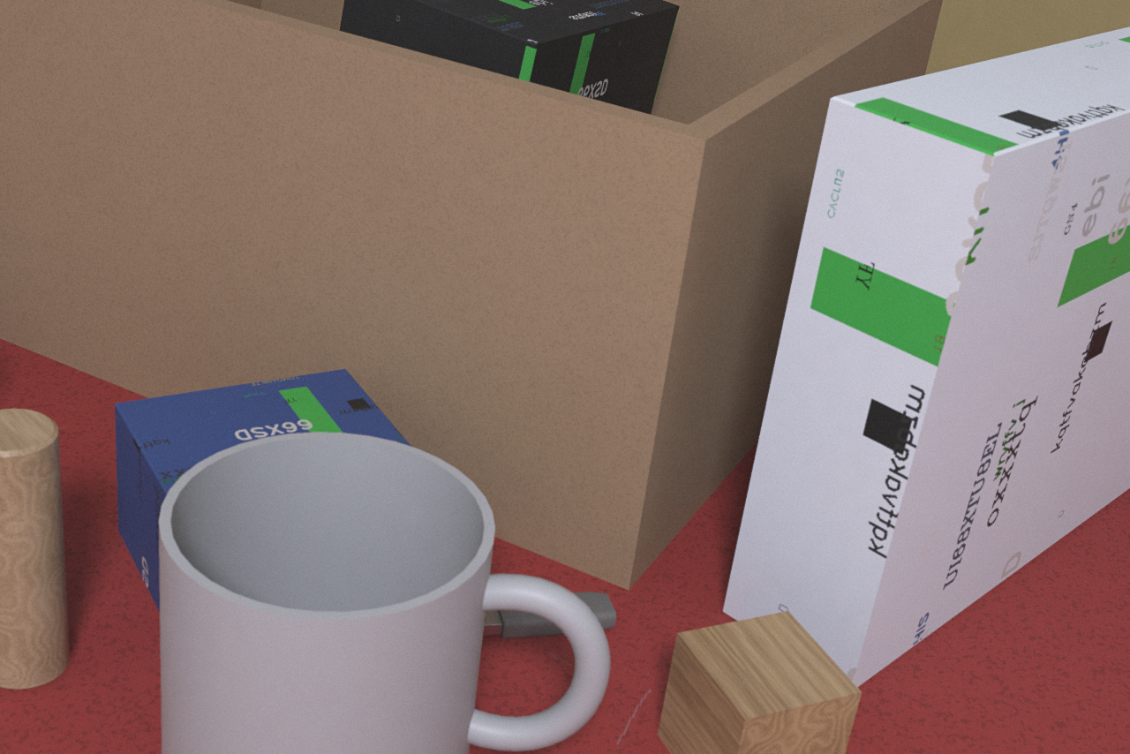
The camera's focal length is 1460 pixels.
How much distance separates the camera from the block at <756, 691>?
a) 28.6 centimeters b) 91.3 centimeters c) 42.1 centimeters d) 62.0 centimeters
c)
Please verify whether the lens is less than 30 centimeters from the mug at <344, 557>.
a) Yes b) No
b)
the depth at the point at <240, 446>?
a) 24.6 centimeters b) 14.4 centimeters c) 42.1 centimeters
c)
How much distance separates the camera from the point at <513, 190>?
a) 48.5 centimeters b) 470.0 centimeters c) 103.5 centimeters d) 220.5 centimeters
a)
